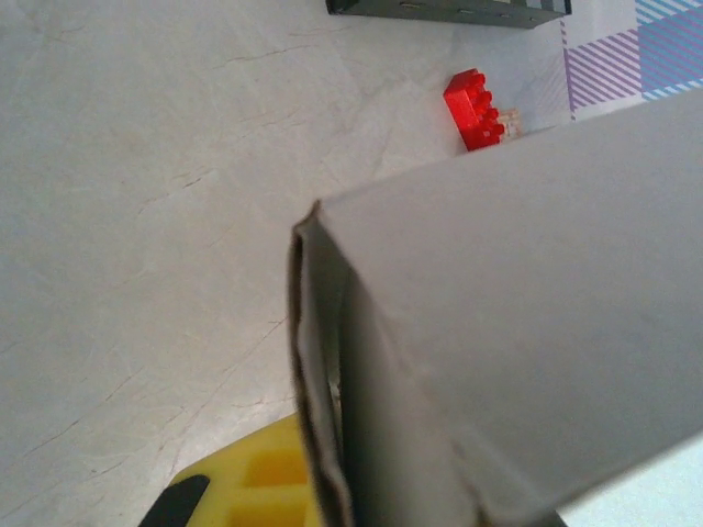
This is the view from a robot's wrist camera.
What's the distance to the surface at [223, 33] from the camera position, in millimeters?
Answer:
196 mm.
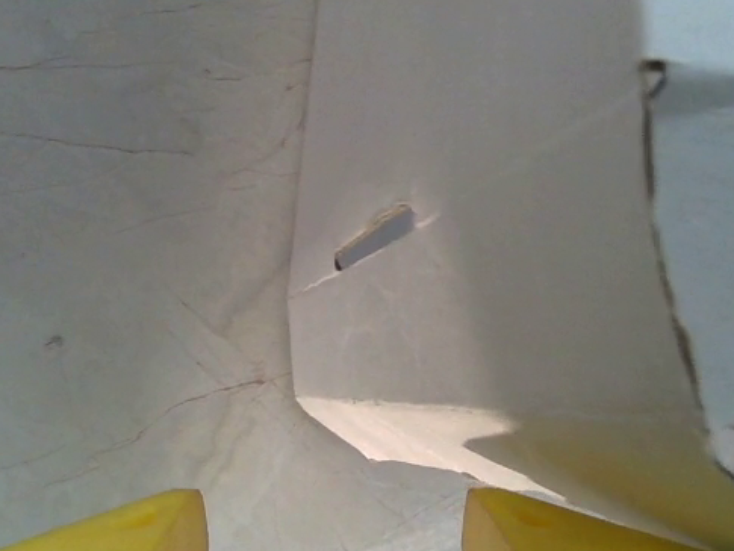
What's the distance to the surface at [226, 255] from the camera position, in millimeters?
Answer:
166 mm.
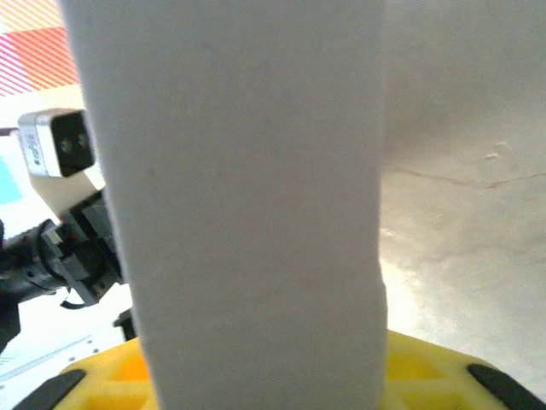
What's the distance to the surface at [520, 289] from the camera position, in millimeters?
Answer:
93 mm.
